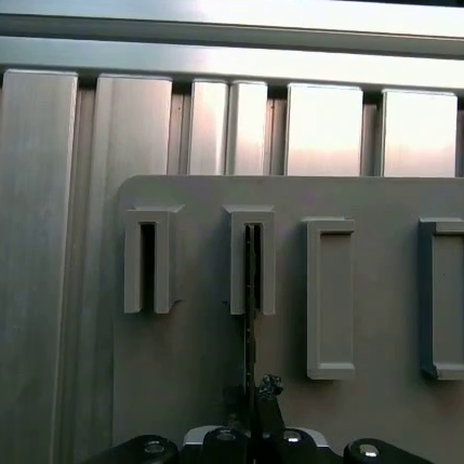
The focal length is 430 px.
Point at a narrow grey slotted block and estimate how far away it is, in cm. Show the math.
Location: (451, 242)
Edges: (451, 219), (451, 380)
Apparent span = 380 - 219 = 161 px
Physical span ≈ 5.9 cm
Depth = focal length · physical span / apparent span = 430 · 5.9 / 161 = 15.8 cm
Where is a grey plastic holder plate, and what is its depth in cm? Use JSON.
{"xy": [398, 275], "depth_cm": 16.8}
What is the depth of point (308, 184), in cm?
16.9
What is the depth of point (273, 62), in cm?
17.6
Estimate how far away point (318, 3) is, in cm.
17.5
